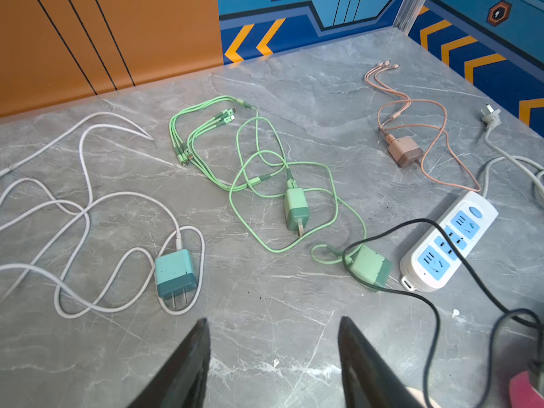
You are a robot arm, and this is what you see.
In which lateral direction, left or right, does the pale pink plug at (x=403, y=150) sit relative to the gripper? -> right
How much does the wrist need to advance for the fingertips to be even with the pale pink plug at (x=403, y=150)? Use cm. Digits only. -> 33.9
